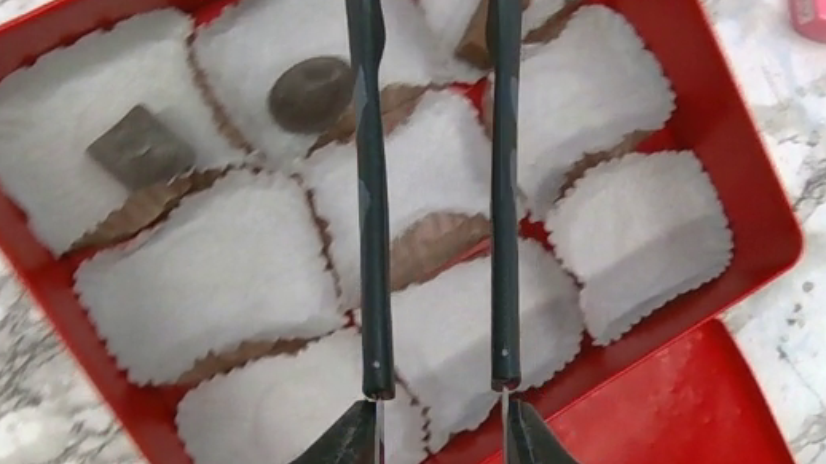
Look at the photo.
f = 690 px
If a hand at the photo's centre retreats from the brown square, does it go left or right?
right
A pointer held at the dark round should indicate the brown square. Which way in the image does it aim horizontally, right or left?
left
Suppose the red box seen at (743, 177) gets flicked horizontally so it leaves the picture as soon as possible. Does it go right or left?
right
